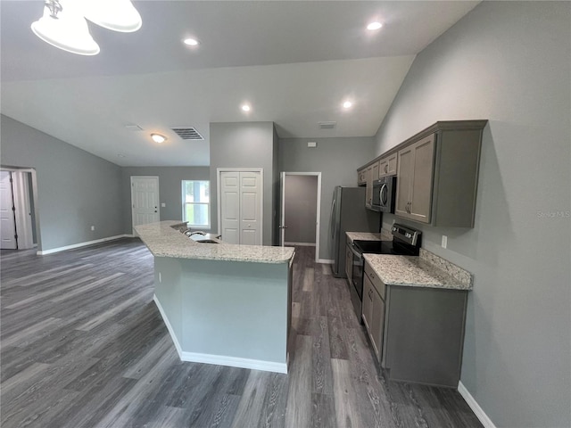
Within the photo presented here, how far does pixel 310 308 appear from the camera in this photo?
121 inches

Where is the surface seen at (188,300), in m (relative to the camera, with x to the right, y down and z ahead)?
(-0.88, 0.79, 2.02)

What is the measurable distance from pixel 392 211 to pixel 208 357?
2490mm

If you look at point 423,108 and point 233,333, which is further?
point 423,108

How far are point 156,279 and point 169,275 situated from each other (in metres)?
0.79

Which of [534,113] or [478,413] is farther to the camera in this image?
[478,413]

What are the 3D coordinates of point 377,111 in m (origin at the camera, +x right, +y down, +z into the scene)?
(1.65, -1.82, 3.96)

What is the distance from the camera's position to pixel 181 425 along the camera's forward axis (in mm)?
1479

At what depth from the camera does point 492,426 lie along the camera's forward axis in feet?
4.84

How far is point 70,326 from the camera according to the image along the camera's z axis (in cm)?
256

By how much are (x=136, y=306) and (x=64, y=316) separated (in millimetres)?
755

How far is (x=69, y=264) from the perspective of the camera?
15.5 feet

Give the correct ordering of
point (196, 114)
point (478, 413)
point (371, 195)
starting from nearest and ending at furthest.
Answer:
point (478, 413) < point (371, 195) < point (196, 114)

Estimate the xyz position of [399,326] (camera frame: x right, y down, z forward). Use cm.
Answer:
(94, 93, 184)

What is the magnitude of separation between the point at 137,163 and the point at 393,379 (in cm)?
849

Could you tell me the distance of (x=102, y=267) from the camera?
4625 millimetres

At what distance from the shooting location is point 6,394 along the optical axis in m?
1.69

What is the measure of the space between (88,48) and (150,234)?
5.47 ft

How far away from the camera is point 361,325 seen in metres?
2.71

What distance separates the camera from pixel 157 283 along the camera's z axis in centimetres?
302

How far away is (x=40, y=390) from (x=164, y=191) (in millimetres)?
6531

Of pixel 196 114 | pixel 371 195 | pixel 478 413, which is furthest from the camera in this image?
pixel 196 114

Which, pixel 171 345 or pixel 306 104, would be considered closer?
pixel 171 345
